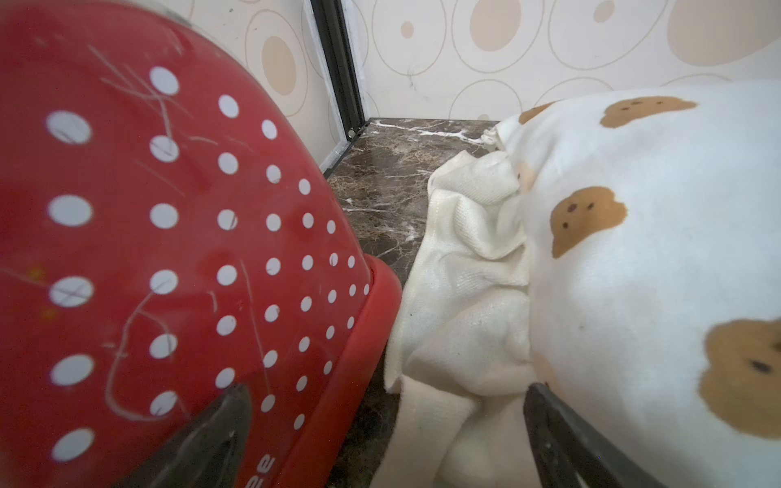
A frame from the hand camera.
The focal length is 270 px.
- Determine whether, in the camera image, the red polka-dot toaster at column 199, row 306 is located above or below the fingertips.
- The red polka-dot toaster at column 199, row 306 appears above the fingertips in the camera image.
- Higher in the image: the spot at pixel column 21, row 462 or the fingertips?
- The fingertips are higher in the image.
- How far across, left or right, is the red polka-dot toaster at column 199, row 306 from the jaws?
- Roughly 5.8 cm left for the red polka-dot toaster at column 199, row 306.
